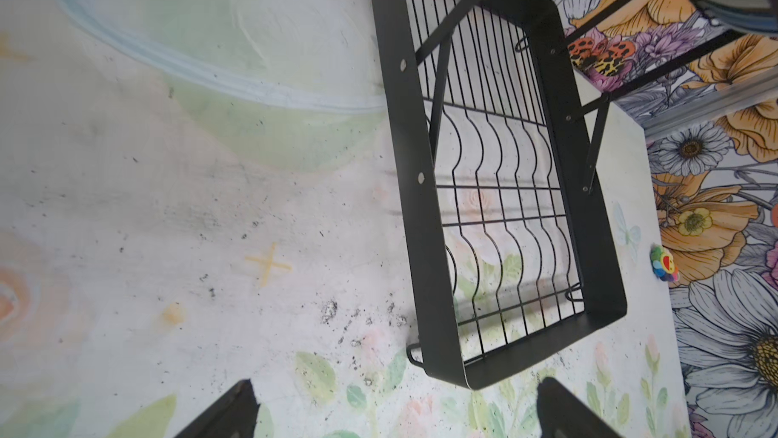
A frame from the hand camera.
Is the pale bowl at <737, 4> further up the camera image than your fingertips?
yes

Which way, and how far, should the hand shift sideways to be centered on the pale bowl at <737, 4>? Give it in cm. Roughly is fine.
right by 25cm

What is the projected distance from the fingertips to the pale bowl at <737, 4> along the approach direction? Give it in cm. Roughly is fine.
19cm

